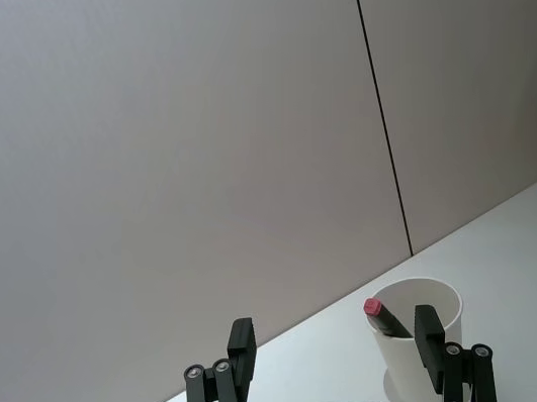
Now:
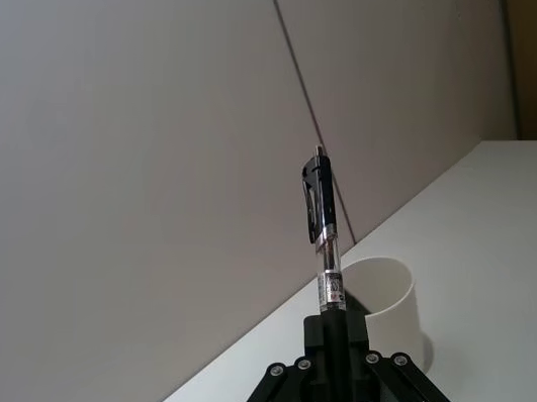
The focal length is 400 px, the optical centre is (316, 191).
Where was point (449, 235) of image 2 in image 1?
[512, 262]
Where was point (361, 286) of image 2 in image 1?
[402, 305]
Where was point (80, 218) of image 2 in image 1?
[152, 201]
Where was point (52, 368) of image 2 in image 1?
[116, 330]
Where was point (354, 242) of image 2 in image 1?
[411, 254]
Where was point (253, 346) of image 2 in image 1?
[295, 342]
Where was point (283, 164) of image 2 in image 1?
[346, 168]
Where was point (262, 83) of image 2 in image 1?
[334, 87]
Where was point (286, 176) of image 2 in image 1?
[348, 181]
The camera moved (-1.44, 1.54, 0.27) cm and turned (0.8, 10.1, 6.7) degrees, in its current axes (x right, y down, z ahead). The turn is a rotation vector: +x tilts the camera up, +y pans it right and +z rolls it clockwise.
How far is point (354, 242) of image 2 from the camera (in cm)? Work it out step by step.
In image 1: (411, 254)
Lens distortion: small
With the camera's turn undone = (411, 254) rotated by (-0.8, -10.1, -6.7) degrees = (346, 251)
Shift in y = 251 - 242 = 9 px, too small to triangulate
Estimated depth: about 64.4 cm
